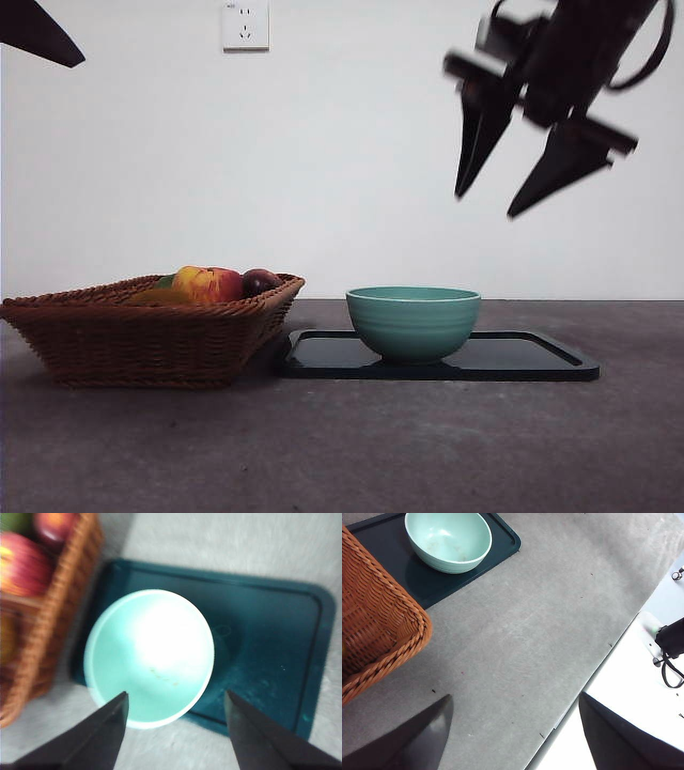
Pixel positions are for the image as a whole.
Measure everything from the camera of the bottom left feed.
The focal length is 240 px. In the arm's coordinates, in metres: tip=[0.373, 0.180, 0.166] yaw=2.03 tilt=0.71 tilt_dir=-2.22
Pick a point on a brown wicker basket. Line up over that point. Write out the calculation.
Brown wicker basket: pixel (53, 620)
Spot straight below the gripper: (220, 701)
Gap right in the image ≈ -0.160 m
Gap up in the image ≈ 0.079 m
Image right, in the arm's axes = (cos(yaw), sin(yaw)) = (cos(2.03), sin(2.03)) = (-0.443, 0.896)
Image up, in the arm's axes = (-sin(yaw), cos(yaw)) = (-0.896, -0.443)
Move = gap right × image right + gap up × image up = -0.160 × (-0.443, 0.896) + 0.079 × (-0.896, -0.443) = (0.000, -0.178) m
New position = tip + move = (0.373, 0.180) + (0.000, -0.178) = (0.373, 0.002) m
Distance to move = √(0.000² + (-0.178)²) = 0.178 m
Lined up already (within 0.02 m)? 0.178 ≥ 0.02, so no
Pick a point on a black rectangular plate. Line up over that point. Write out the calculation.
Black rectangular plate: pixel (278, 647)
Spot straight below the gripper: (220, 701)
Gap right in the image ≈ 0.057 m
Gap up in the image ≈ 0.051 m
Image right, in the arm's axes = (cos(yaw), sin(yaw)) = (cos(2.03), sin(2.03)) = (-0.443, 0.896)
Image up, in the arm's axes = (-sin(yaw), cos(yaw)) = (-0.896, -0.443)
Move = gap right × image right + gap up × image up = 0.057 × (-0.443, 0.896) + 0.051 × (-0.896, -0.443) = (-0.071, 0.028) m
New position = tip + move = (0.373, 0.180) + (-0.071, 0.028) = (0.302, 0.208) m
Distance to move = √((-0.071)² + 0.028²) = 0.076 m
Lined up already (within 0.02 m)? 0.076 ≥ 0.02, so no
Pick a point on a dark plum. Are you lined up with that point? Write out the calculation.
Dark plum: pixel (53, 524)
Spot straight below the gripper: (220, 701)
Gap right in the image ≈ -0.162 m
Gap up in the image ≈ 0.185 m
Image right, in the arm's axes = (cos(yaw), sin(yaw)) = (cos(2.03), sin(2.03)) = (-0.443, 0.896)
Image up, in the arm's axes = (-sin(yaw), cos(yaw)) = (-0.896, -0.443)
Move = gap right × image right + gap up × image up = -0.162 × (-0.443, 0.896) + 0.185 × (-0.896, -0.443) = (-0.094, -0.227) m
New position = tip + move = (0.373, 0.180) + (-0.094, -0.227) = (0.279, -0.047) m
Distance to move = √((-0.094)² + (-0.227)²) = 0.246 m
Lined up (within 0.02 m)? 0.246 ≥ 0.02, so no
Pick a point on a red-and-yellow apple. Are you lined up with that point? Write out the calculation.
Red-and-yellow apple: pixel (22, 566)
Spot straight below the gripper: (220, 701)
Gap right in the image ≈ -0.200 m
Gap up in the image ≈ 0.141 m
Image right, in the arm's axes = (cos(yaw), sin(yaw)) = (cos(2.03), sin(2.03)) = (-0.443, 0.896)
Image up, in the arm's axes = (-sin(yaw), cos(yaw)) = (-0.896, -0.443)
Move = gap right × image right + gap up × image up = -0.200 × (-0.443, 0.896) + 0.141 × (-0.896, -0.443) = (-0.038, -0.242) m
New position = tip + move = (0.373, 0.180) + (-0.038, -0.242) = (0.335, -0.062) m
Distance to move = √((-0.038)² + (-0.242)²) = 0.245 m
Lined up (within 0.02 m)? 0.245 ≥ 0.02, so no
